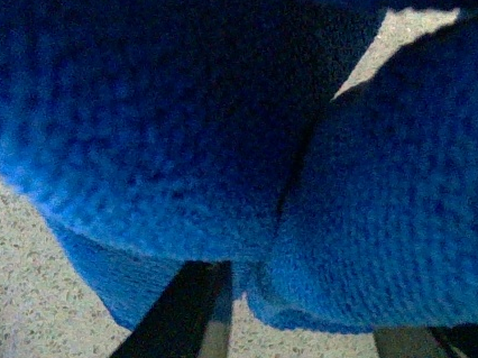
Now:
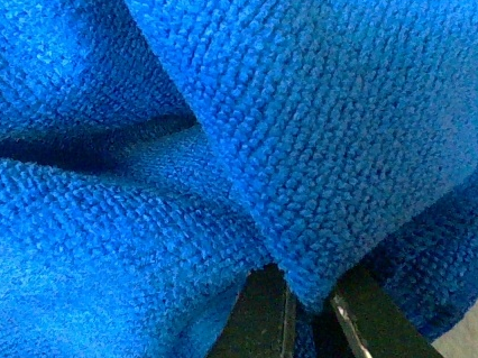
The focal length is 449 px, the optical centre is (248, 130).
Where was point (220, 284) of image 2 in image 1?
moved
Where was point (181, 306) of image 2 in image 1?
moved
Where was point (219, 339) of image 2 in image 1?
on the gripper
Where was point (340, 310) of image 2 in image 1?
on the gripper
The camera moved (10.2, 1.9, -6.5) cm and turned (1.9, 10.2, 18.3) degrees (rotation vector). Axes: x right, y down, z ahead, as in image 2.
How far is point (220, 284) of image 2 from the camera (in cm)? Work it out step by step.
Match in image 1: it moved, so can't triangulate
Depth by eye: about 8.2 cm
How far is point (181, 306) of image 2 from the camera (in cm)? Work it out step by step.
Match in image 1: it moved, so can't triangulate
Depth by eye: about 8.3 cm
